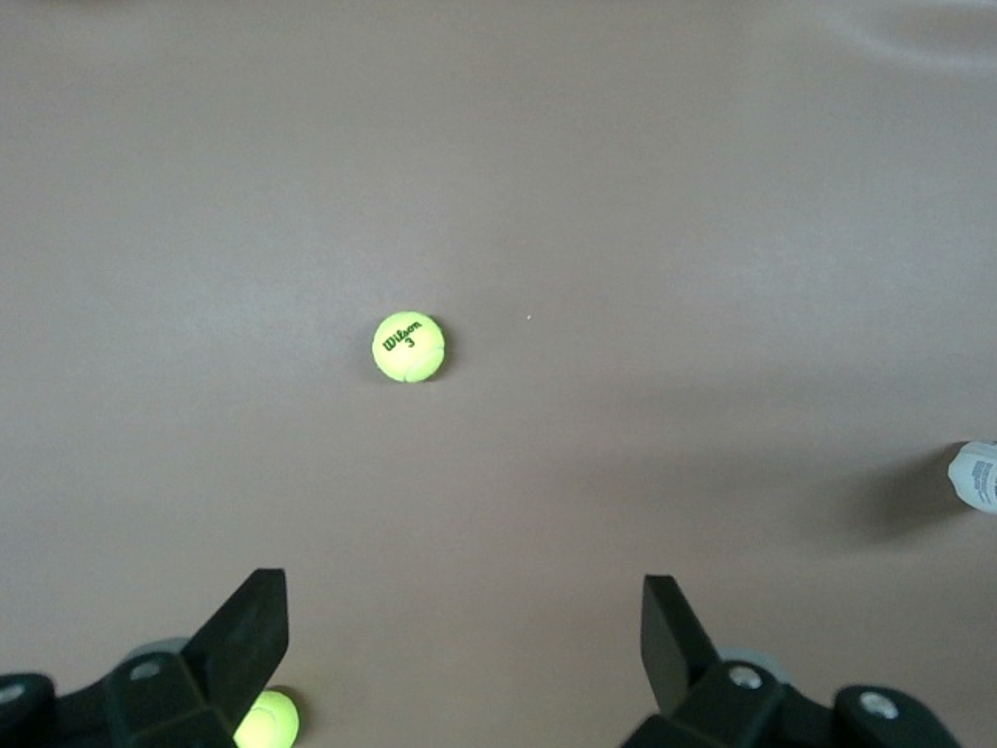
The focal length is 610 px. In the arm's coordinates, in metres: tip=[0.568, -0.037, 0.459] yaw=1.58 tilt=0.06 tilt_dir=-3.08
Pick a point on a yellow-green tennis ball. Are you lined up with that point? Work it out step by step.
Yellow-green tennis ball: at (407, 338)
Spot straight below the gripper: (496, 430)
Gap right in the image ≈ -0.079 m
Gap up in the image ≈ 0.093 m
Image right, in the arm's axes = (cos(yaw), sin(yaw)) = (cos(1.58), sin(1.58)) = (-0.009, 1.000)
Image up, in the arm's axes = (-sin(yaw), cos(yaw)) = (-1.000, -0.009)
Move = gap right · image right + gap up · image up = -0.079 · (-0.009, 1.000) + 0.093 · (-1.000, -0.009) = (-0.092, -0.080) m
New position = tip + move = (0.568, -0.037) + (-0.092, -0.080) = (0.476, -0.117) m
Length of the move = √((-0.092)² + (-0.080)²) = 0.122 m
Lined up (within 0.02 m)? 0.122 ≥ 0.02, so no
